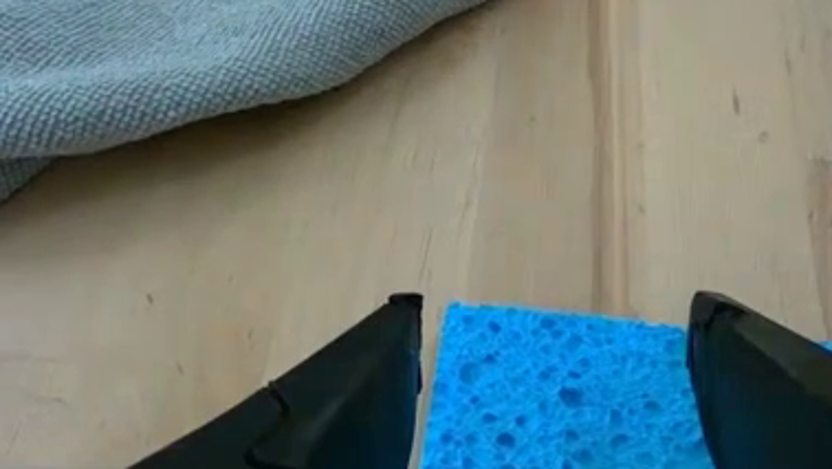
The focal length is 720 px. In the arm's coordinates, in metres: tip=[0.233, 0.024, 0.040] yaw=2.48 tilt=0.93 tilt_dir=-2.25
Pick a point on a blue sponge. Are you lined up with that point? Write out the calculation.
Blue sponge: pixel (632, 443)
Where the gripper would land if lowered straight down: (542, 407)
Error right in the image ≈ 0.018 m
Error up in the image ≈ -0.008 m
Image right, in the arm's axes = (cos(yaw), sin(yaw)) = (cos(2.48), sin(2.48)) = (-0.789, 0.614)
Image up, in the arm's axes = (-sin(yaw), cos(yaw)) = (-0.614, -0.789)
Move = error right * image right + error up * image up = 0.018 * (-0.789, 0.614) + (-0.008) * (-0.614, -0.789) = (-0.009, 0.017) m
Target = tip + move = (0.233, 0.024) + (-0.009, 0.017) = (0.224, 0.041) m
Length of the move = sqrt((-0.009)^2 + 0.017^2) = 0.019 m
Lined up (within 0.02 m)? 0.019 < 0.02, so yes
